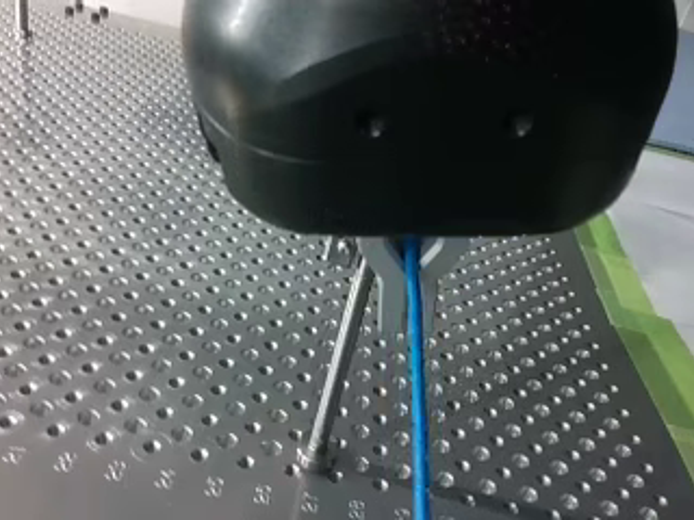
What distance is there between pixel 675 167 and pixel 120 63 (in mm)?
649

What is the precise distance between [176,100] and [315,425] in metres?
0.430

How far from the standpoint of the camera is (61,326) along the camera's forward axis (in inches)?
13.07

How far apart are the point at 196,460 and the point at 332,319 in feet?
0.418

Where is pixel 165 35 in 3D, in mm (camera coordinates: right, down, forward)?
(-211, -262, 785)

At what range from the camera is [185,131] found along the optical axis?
56.6 centimetres

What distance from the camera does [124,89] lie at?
616 mm

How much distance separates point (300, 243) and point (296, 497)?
0.682 ft

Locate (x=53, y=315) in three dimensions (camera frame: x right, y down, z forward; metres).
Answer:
(-0.150, 0.028, 0.339)

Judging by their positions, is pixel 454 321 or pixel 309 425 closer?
pixel 309 425

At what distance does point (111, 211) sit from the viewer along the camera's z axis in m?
0.433

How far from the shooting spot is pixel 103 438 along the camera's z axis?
0.919 ft

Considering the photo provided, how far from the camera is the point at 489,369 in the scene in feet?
1.227

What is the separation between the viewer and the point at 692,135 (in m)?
0.900

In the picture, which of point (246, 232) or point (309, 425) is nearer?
point (309, 425)

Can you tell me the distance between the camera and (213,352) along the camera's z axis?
13.53 inches

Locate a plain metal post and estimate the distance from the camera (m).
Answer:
[341,369], 0.264 m

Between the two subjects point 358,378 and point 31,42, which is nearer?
point 358,378
